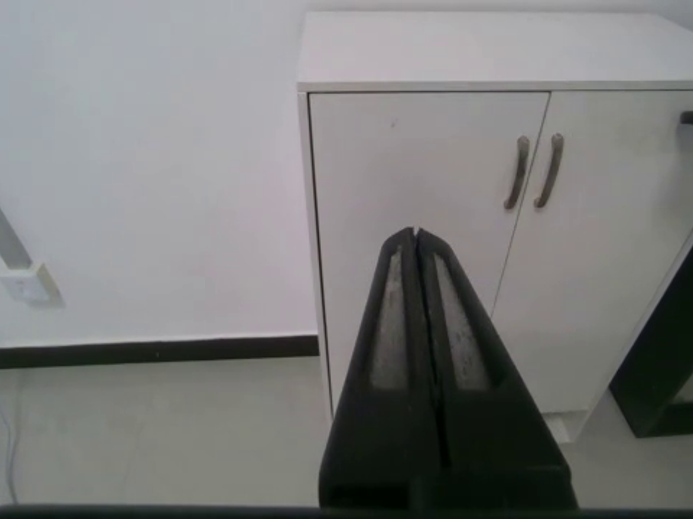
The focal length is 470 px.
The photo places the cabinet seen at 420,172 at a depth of 46.1 centimetres.
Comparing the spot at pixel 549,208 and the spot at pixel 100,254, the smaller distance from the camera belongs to the spot at pixel 549,208.
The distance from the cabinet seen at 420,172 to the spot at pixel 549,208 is 15.7 centimetres.
